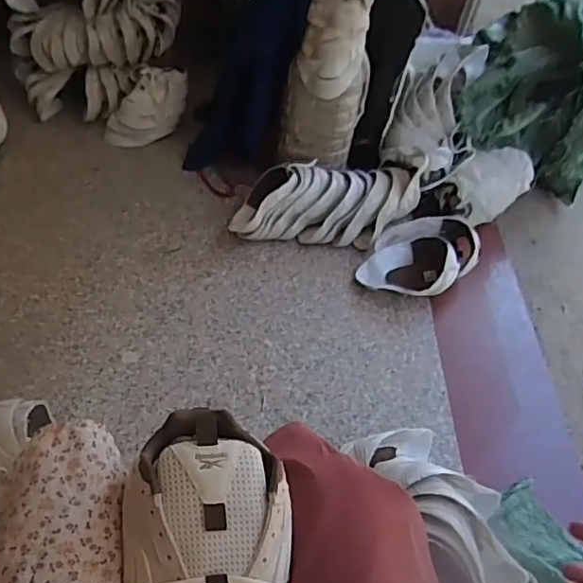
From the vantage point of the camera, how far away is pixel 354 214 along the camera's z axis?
141.3cm

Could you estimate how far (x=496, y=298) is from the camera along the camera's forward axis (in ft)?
4.664

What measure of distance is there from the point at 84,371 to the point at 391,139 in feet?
3.350

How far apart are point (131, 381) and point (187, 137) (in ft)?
3.057

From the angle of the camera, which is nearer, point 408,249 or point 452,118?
point 408,249

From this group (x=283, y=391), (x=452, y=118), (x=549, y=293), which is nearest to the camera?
(x=283, y=391)

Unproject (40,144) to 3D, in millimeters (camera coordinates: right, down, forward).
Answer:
(-725, -411, 1598)

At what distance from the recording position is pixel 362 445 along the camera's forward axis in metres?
0.870

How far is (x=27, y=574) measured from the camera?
0.343 meters

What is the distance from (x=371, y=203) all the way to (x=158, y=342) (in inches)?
24.55

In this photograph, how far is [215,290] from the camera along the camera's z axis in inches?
49.10

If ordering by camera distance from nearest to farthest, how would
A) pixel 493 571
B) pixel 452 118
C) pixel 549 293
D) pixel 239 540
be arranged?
pixel 239 540 → pixel 493 571 → pixel 549 293 → pixel 452 118

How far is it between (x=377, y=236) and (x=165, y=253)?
50.6 centimetres

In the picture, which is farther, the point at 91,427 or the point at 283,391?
the point at 283,391

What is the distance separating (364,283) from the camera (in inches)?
52.21

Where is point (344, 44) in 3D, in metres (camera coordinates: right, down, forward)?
(0.097, -0.516, 1.369)

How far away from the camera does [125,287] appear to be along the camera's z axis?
1.212 meters

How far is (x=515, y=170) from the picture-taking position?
5.203ft

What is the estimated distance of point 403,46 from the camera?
5.041ft

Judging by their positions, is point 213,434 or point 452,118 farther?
point 452,118

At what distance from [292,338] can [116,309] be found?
0.379m

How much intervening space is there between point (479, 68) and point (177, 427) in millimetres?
1572

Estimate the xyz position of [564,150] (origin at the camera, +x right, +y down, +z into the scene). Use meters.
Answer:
(0.706, -0.349, 1.718)
